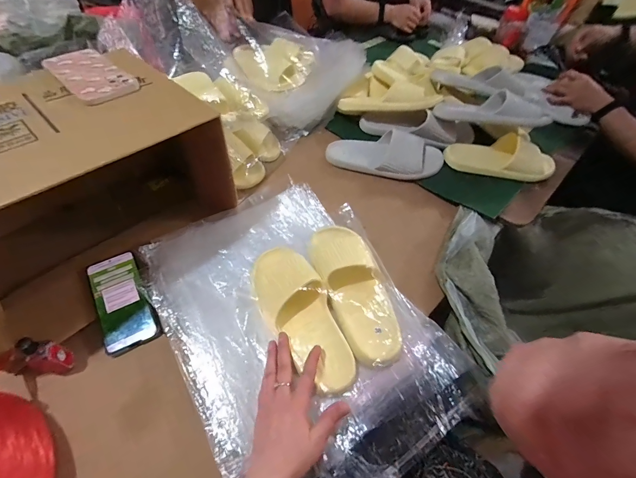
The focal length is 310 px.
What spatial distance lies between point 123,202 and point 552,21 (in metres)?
1.642

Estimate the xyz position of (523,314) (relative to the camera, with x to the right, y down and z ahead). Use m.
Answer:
(0.609, 0.222, 0.906)

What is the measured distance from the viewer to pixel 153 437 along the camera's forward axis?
0.404 m

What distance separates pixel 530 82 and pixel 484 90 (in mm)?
356

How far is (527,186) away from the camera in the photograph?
2.534 feet

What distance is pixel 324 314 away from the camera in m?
0.474

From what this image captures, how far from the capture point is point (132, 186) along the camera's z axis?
22.32 inches

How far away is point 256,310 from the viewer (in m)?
0.483

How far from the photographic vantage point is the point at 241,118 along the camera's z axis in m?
0.663

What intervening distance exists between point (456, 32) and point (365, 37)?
0.363 m

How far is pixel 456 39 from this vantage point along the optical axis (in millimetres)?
1217

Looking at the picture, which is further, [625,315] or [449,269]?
[625,315]

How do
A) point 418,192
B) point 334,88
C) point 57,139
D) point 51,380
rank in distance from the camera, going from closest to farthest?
point 57,139, point 51,380, point 418,192, point 334,88

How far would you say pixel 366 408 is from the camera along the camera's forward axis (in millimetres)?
425

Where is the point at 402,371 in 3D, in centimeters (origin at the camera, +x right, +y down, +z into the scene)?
(12.6, 19.7, 45.4)

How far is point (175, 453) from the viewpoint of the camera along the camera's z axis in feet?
1.303

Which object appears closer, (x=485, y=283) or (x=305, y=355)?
(x=305, y=355)

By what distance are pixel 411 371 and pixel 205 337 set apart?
0.310m

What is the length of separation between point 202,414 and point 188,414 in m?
0.036

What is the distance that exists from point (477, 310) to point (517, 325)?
579 mm

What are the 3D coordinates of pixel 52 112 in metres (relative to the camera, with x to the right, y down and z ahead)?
(-0.358, -0.171, 0.413)

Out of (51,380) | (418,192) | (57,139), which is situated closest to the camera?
(57,139)

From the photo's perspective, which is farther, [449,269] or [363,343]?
[449,269]
